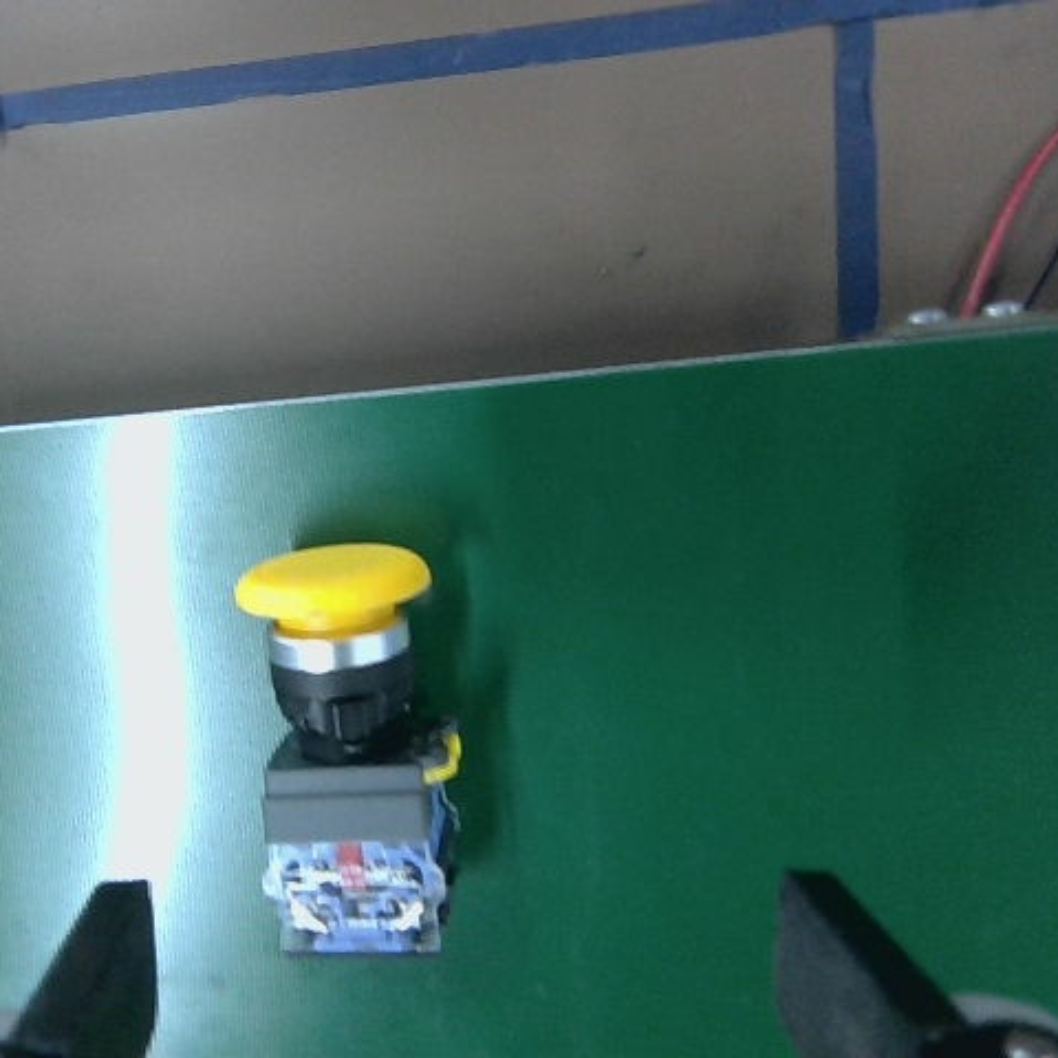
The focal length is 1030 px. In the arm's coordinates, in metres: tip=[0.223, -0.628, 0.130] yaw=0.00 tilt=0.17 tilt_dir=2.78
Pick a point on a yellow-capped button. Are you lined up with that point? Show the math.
Yellow-capped button: at (342, 589)
Where the gripper would land: (485, 775)
Error right in the picture ≈ -0.026 m
Error up in the picture ≈ 0.043 m
Picture right, in the arm's axes = (cos(yaw), sin(yaw)) = (cos(0.00), sin(0.00)) = (1.000, 0.000)
Picture up, in the arm's axes = (-sin(yaw), cos(yaw)) = (0.000, 1.000)
Move = error right × picture right + error up × picture up = -0.026 × (1.000, 0.000) + 0.043 × (0.000, 1.000) = (-0.026, 0.043) m
New position = tip + move = (0.223, -0.628) + (-0.026, 0.043) = (0.197, -0.585) m
Length of the move = √((-0.026)² + 0.043²) = 0.050 m
Lined up (within 0.02 m)? 0.050 ≥ 0.02, so no
